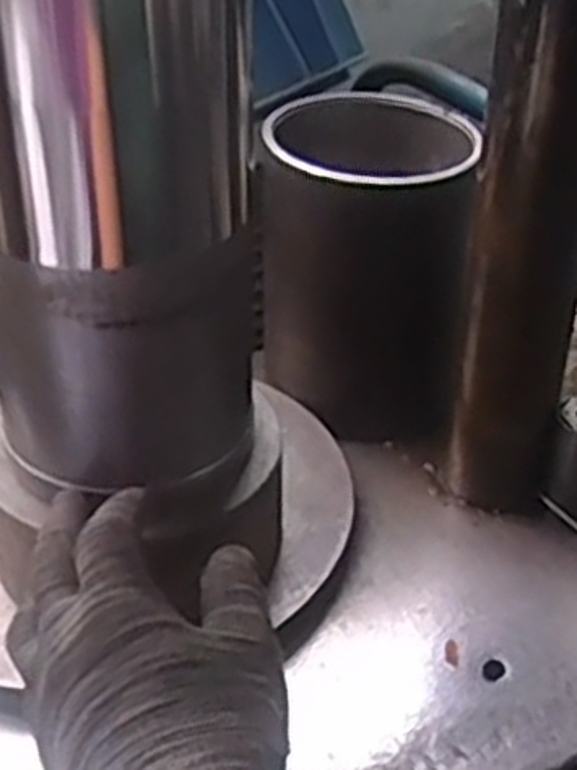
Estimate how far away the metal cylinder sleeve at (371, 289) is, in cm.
69.6
